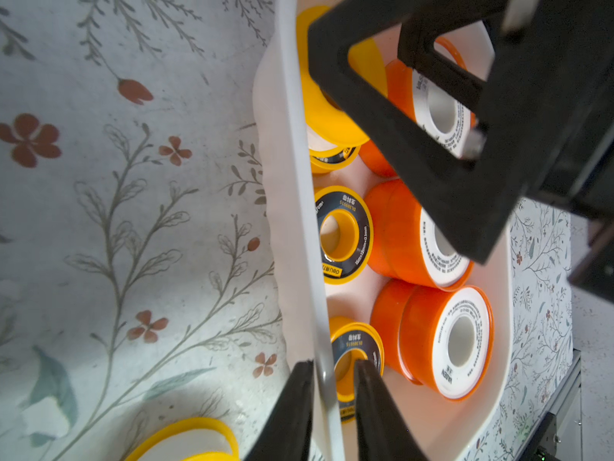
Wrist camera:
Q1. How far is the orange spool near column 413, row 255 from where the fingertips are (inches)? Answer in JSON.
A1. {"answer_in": 2.9}

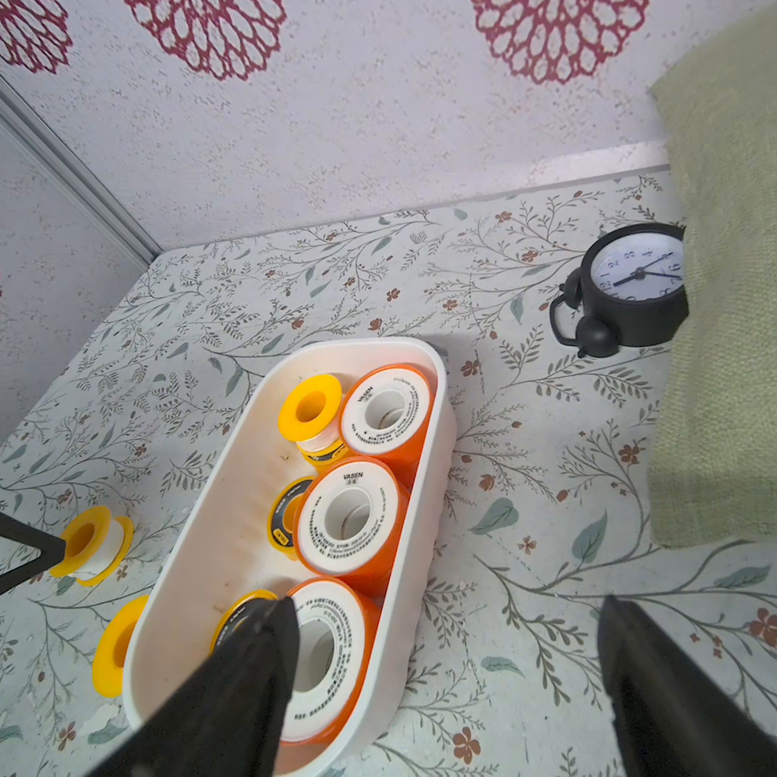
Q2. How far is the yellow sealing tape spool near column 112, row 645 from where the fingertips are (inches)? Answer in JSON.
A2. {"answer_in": 13.2}

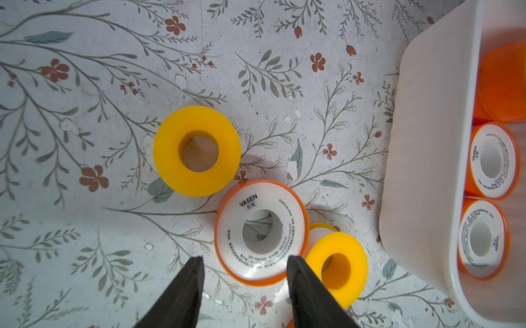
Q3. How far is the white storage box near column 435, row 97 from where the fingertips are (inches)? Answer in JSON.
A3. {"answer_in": 7.0}

